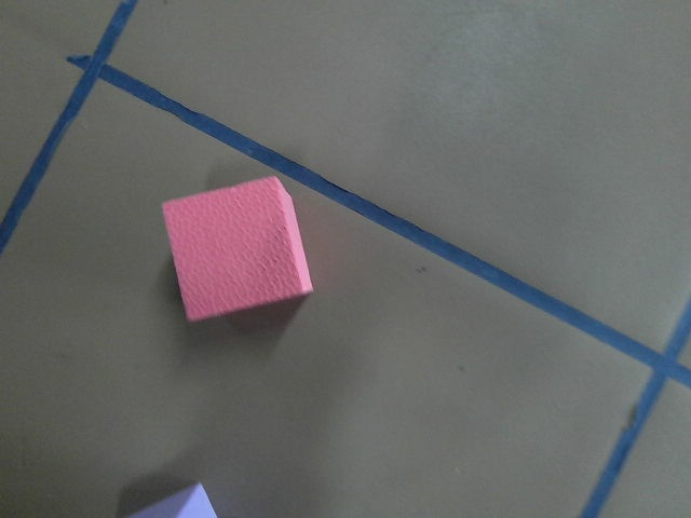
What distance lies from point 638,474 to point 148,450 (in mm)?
302

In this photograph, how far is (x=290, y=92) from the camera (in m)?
0.315

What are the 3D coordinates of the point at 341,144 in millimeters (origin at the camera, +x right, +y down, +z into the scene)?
(-3, -71, 313)

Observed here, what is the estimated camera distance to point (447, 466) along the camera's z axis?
0.307 metres

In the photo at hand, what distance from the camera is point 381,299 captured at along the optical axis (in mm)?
310

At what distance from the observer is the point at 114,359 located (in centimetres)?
31.2

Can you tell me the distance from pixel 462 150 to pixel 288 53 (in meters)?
0.126

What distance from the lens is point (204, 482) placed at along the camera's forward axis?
0.308 m

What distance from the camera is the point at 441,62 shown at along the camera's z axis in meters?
0.314

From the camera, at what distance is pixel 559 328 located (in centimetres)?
30.8

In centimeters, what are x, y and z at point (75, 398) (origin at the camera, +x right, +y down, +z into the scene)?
(-17.0, 8.8, 31.1)

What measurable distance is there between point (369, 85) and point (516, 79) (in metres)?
0.092

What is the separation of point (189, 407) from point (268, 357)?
58mm

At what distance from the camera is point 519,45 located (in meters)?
0.314

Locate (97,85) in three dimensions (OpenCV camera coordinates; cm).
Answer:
(-15.9, -10.9, 31.7)

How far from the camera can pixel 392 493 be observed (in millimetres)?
307

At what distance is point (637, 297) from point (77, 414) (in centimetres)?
35.5

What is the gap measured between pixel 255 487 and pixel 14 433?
0.508ft
